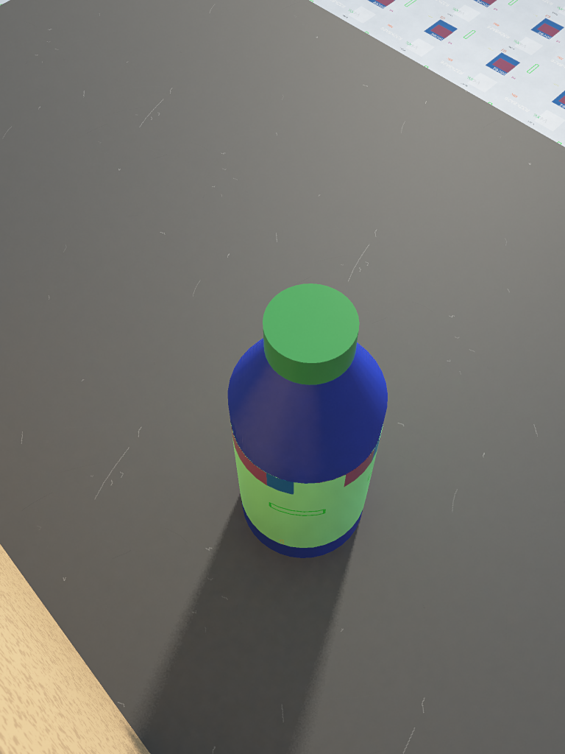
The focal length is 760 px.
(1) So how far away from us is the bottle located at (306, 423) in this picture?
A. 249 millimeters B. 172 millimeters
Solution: A.
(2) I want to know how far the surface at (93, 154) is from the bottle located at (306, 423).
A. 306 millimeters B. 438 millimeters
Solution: A.
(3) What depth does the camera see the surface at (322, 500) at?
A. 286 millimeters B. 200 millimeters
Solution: A.
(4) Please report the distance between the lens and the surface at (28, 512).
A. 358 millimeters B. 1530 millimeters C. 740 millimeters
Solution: A.
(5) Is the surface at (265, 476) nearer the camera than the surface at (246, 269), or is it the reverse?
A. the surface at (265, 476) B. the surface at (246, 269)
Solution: A.
